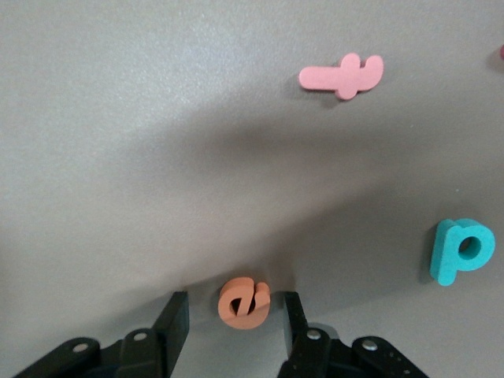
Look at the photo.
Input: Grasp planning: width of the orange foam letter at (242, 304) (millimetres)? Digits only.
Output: 25
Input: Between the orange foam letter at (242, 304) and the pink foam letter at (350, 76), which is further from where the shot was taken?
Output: orange foam letter
